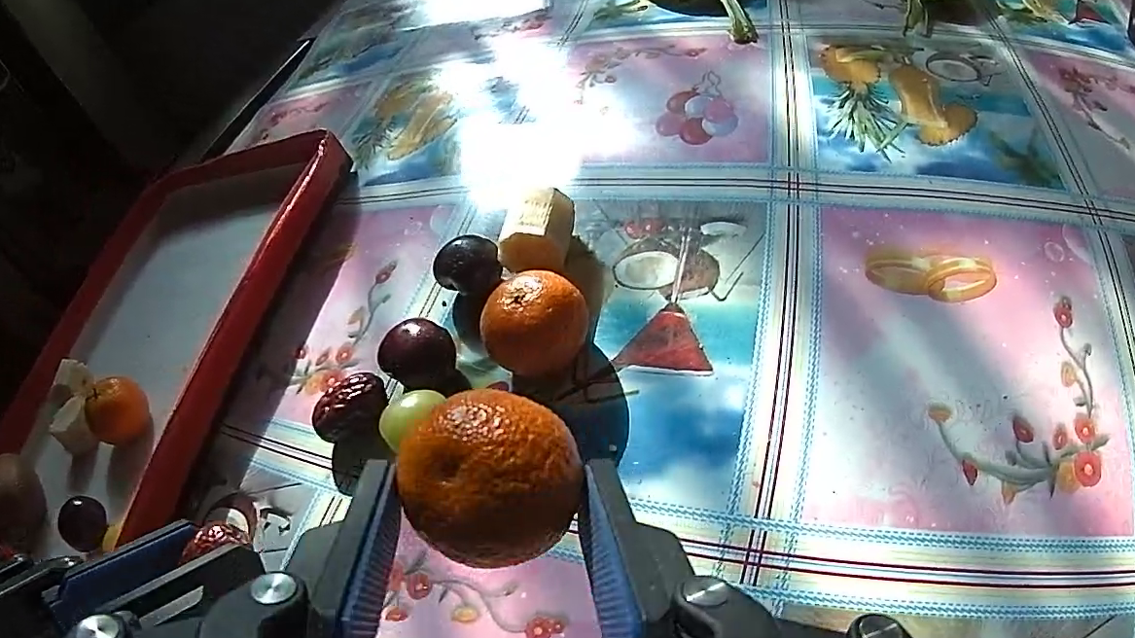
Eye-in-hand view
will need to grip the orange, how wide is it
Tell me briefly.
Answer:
Approximately 0.036 m.
